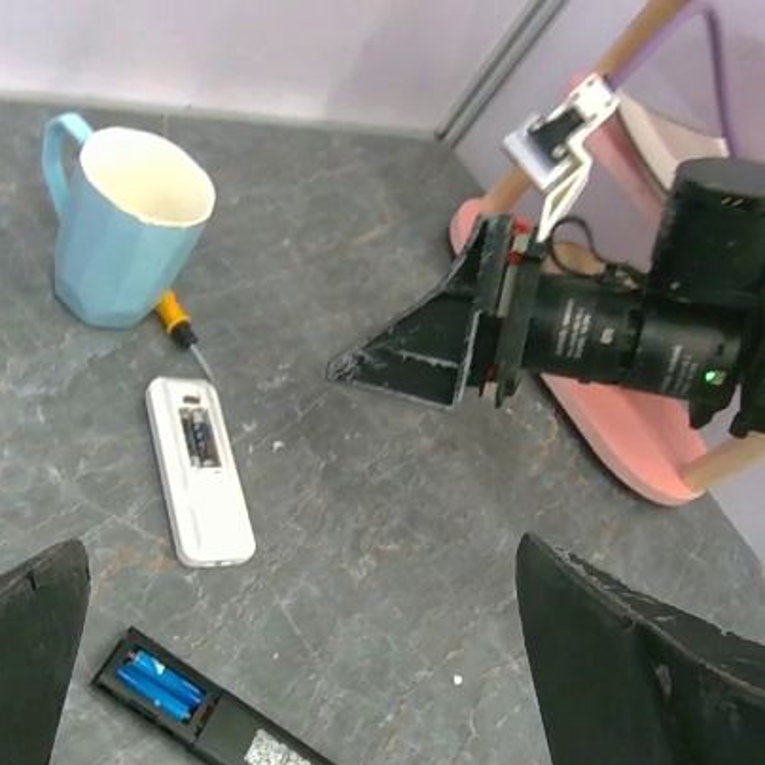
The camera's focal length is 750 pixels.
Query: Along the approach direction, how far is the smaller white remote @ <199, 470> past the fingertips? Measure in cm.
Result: 21.2 centimeters.
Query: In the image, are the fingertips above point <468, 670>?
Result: Yes.
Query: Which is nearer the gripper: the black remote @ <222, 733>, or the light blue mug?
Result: The black remote.
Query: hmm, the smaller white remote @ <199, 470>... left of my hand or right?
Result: Left.
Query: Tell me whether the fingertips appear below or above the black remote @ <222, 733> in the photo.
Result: Above.
